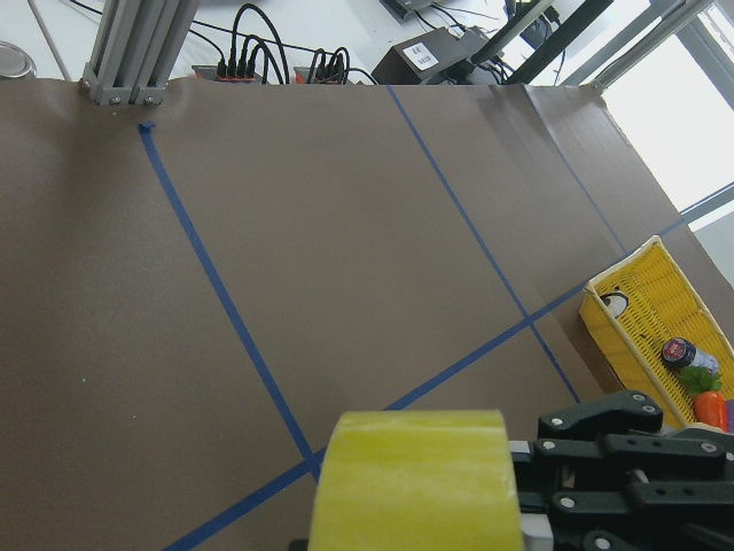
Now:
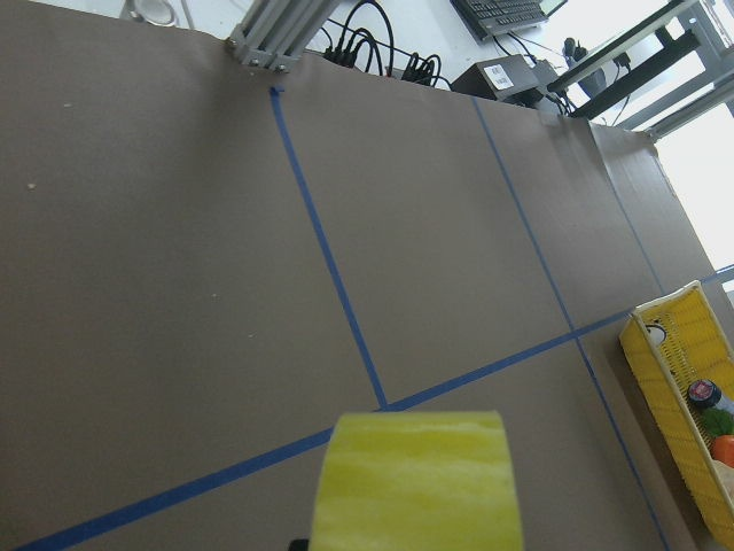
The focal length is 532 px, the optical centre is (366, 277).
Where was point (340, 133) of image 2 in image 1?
[231, 158]
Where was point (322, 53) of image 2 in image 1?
[216, 67]
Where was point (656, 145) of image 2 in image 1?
[603, 95]
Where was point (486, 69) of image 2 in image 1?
[406, 50]
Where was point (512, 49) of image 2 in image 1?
[437, 22]
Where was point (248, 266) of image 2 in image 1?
[129, 334]
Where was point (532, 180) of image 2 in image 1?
[466, 163]
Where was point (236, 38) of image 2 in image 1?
[88, 78]
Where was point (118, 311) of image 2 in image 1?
out of view
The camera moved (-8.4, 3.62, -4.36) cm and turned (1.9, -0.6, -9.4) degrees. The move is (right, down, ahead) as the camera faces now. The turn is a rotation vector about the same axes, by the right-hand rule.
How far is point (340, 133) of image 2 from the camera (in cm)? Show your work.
Match in image 1: (231, 158)
Lens distortion: small
Without the rotation = (231, 158) rotated by (-1.9, 0.6, 9.4) degrees = (257, 157)
Shift in x = 257 - 340 = -83 px
Pixels from centre = 257 - 366 = -109 px
Depth = (focal length · move right - pixels from centre · move ahead) / shift = (532 · (-8.4) - (-109) · (-4.36)) / (-83) = (-4468.8 - 475.24) / (-83) = -4944.04 / (-83) = 59.6 cm
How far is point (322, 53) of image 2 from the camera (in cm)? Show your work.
Match in image 1: (216, 67)
Lens distortion: small
Without the rotation = (216, 67) rotated by (-1.9, 0.6, 9.4) degrees = (258, 67)
Shift in x = 258 - 322 = -64 px
Pixels from centre = 258 - 366 = -108 px
Depth = (focal length · move right - pixels from centre · move ahead) / shift = (532 · (-8.4) - (-108) · (-4.36)) / (-64) = (-4468.8 - 470.88) / (-64) = -4939.68 / (-64) = 77.2 cm
